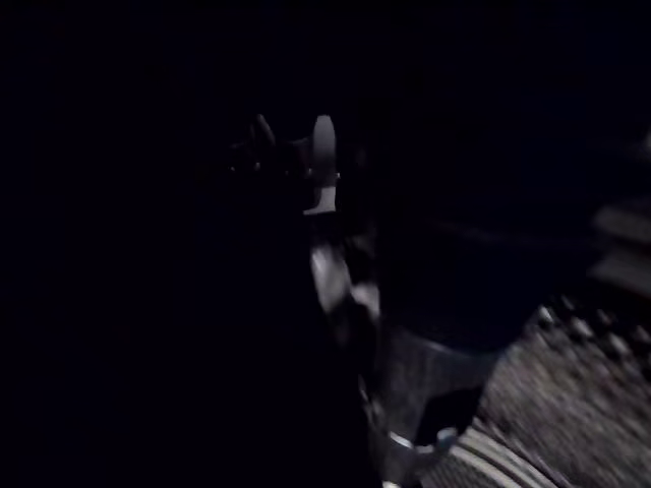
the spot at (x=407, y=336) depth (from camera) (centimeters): 5.0
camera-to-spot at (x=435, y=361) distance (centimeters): 5.0
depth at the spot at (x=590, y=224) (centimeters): 5.0
